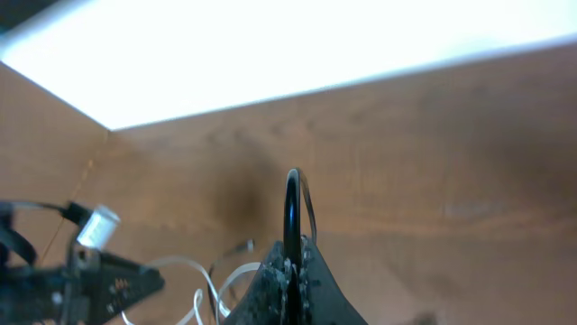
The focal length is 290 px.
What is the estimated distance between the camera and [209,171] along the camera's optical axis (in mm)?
740

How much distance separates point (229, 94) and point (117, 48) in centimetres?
28.1

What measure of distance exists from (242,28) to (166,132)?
18.43 inches

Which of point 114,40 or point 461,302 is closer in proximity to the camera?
point 461,302

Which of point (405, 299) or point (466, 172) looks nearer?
point (405, 299)

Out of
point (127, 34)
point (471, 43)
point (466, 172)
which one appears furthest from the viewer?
point (127, 34)

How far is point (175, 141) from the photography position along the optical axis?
0.87 m

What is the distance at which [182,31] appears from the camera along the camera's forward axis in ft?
2.02

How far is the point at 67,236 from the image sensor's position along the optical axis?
86.6cm

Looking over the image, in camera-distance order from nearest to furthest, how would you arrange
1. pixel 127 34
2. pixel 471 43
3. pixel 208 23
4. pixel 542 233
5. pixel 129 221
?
pixel 542 233 < pixel 471 43 < pixel 208 23 < pixel 127 34 < pixel 129 221

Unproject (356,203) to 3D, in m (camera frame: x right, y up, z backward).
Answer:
(0.129, -0.077, -0.534)

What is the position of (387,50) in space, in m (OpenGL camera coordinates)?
(0.198, 0.217, -0.569)

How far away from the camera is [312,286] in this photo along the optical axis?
6.7cm

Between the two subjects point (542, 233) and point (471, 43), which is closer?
point (542, 233)

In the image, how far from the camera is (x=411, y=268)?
44.6 centimetres

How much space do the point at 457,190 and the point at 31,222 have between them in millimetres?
1097

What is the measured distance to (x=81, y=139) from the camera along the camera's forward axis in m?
0.98

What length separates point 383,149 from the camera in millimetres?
563

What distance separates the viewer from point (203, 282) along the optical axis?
1.945 feet

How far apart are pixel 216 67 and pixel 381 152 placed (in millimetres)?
425

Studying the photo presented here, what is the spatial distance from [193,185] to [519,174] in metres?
0.66

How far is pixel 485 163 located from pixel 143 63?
0.77 meters

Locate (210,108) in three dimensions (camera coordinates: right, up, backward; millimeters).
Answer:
(-219, 152, -852)
